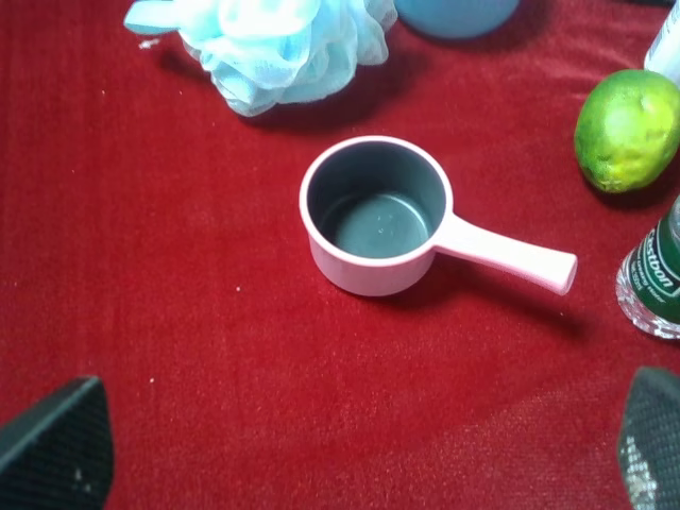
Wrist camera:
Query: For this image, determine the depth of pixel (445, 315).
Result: 15.5 in
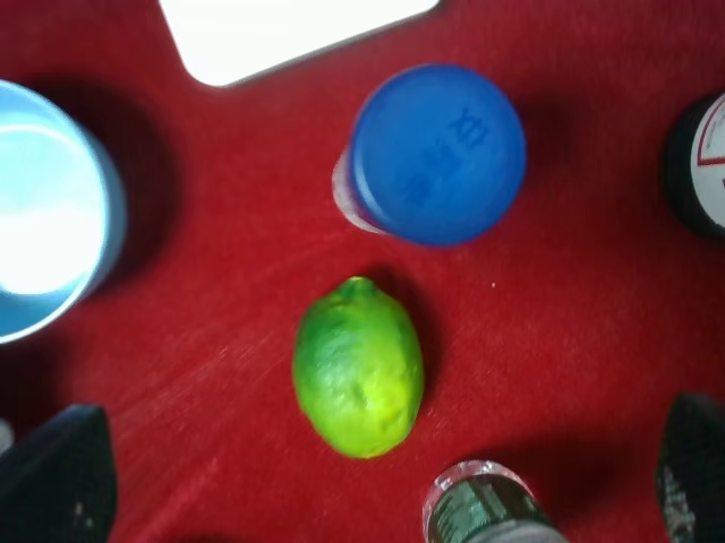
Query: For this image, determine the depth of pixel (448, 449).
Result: 14.7 in
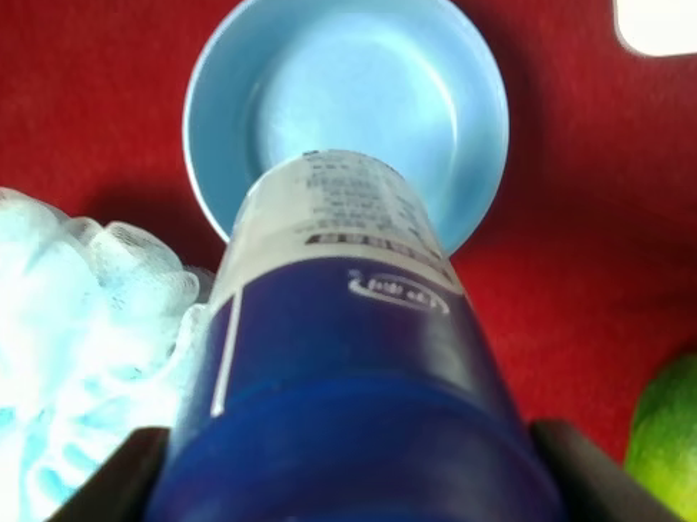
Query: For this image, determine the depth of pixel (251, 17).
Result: 11.9 in
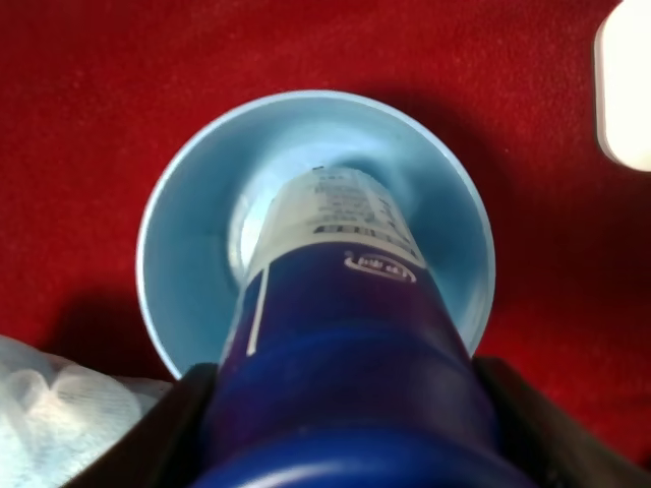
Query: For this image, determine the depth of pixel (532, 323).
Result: 9.7 in
